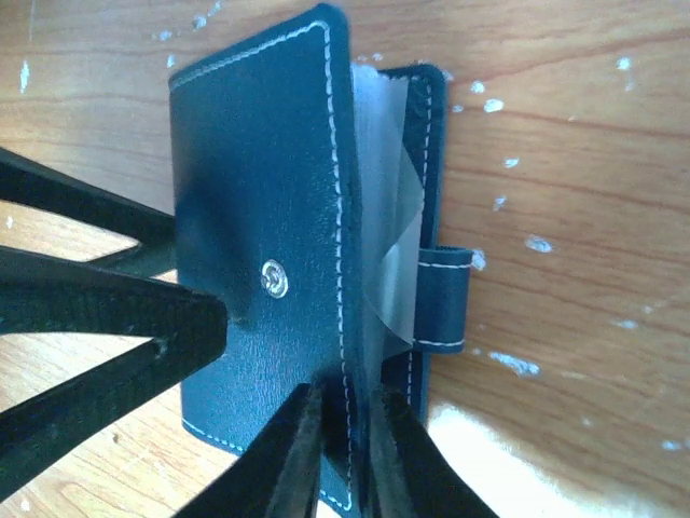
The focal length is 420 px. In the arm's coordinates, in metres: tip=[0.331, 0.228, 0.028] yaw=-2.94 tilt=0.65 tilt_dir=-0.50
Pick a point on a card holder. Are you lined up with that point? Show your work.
Card holder: at (270, 177)
Going straight down, the gripper lands at: (351, 400)
Offset right in the picture ≈ -0.016 m
Offset up in the picture ≈ 0.051 m
Picture right, in the arm's axes = (cos(yaw), sin(yaw)) = (cos(-2.94), sin(-2.94)) = (-0.980, -0.200)
Picture up, in the arm's axes = (-sin(yaw), cos(yaw)) = (0.200, -0.980)
Move = offset right * picture right + offset up * picture up = -0.016 * (-0.980, -0.200) + 0.051 * (0.200, -0.980) = (0.026, -0.047) m
Target = tip + move = (0.331, 0.228) + (0.026, -0.047) = (0.357, 0.181) m
Distance to move = sqrt(0.026^2 + (-0.047)^2) = 0.054 m
Lined up (within 0.02 m)? 0.054 >= 0.02, so no
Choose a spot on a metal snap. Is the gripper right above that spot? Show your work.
Metal snap: at (274, 277)
Going straight down, the gripper lands at: (351, 400)
Offset right in the picture ≈ -0.017 m
Offset up in the picture ≈ 0.028 m
Picture right, in the arm's axes = (cos(yaw), sin(yaw)) = (cos(-2.94), sin(-2.94)) = (-0.980, -0.200)
Picture up, in the arm's axes = (-sin(yaw), cos(yaw)) = (0.200, -0.980)
Move = offset right * picture right + offset up * picture up = -0.017 * (-0.980, -0.200) + 0.028 * (0.200, -0.980) = (0.022, -0.024) m
Target = tip + move = (0.331, 0.228) + (0.022, -0.024) = (0.353, 0.204) m
Distance to move = sqrt(0.022^2 + (-0.024)^2) = 0.033 m
Lined up (within 0.02 m)? 0.033 >= 0.02, so no
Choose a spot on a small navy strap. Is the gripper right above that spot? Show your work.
Small navy strap: at (444, 267)
Going straight down, the gripper lands at: (351, 400)
Offset right in the picture ≈ 0.019 m
Offset up in the picture ≈ 0.031 m
Picture right, in the arm's axes = (cos(yaw), sin(yaw)) = (cos(-2.94), sin(-2.94)) = (-0.980, -0.200)
Picture up, in the arm's axes = (-sin(yaw), cos(yaw)) = (0.200, -0.980)
Move = offset right * picture right + offset up * picture up = 0.019 * (-0.980, -0.200) + 0.031 * (0.200, -0.980) = (-0.012, -0.034) m
Target = tip + move = (0.331, 0.228) + (-0.012, -0.034) = (0.319, 0.194) m
Distance to move = sqrt((-0.012)^2 + (-0.034)^2) = 0.036 m
Lined up (within 0.02 m)? 0.036 >= 0.02, so no
